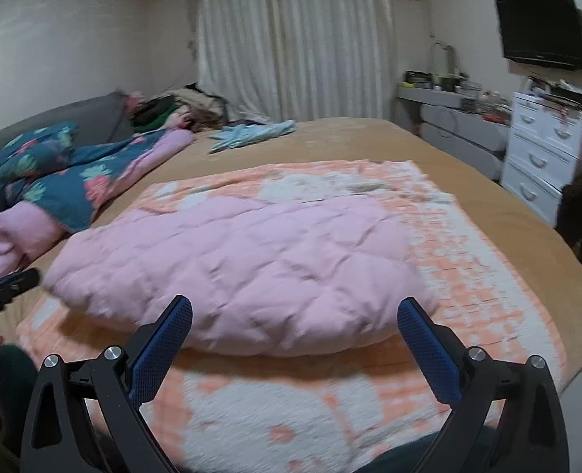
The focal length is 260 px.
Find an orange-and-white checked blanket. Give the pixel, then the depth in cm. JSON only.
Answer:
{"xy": [479, 287], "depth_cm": 31.5}

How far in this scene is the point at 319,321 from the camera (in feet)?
0.79

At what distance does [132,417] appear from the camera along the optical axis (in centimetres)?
4.4

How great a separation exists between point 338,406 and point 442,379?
0.21m

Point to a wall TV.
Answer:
(543,30)

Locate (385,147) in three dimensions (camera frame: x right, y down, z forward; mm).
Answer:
(404, -377, 987)

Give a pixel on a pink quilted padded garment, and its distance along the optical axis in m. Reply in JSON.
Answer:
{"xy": [247, 262], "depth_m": 0.296}

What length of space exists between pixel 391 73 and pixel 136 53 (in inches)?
118.93

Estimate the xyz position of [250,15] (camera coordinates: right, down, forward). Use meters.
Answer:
(-0.468, -2.443, 1.993)

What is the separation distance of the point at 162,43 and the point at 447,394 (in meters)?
3.67

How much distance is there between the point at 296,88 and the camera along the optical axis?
8.245ft

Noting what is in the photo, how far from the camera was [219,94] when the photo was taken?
8.266ft

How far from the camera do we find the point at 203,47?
218.3 cm

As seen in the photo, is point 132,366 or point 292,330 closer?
point 132,366

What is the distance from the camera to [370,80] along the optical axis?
7.893 ft

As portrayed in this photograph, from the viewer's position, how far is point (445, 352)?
0.229ft

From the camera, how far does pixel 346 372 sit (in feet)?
0.84

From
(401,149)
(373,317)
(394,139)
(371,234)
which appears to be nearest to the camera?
(373,317)

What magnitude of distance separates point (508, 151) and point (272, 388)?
168.8 cm

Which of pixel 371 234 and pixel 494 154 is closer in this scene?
pixel 371 234
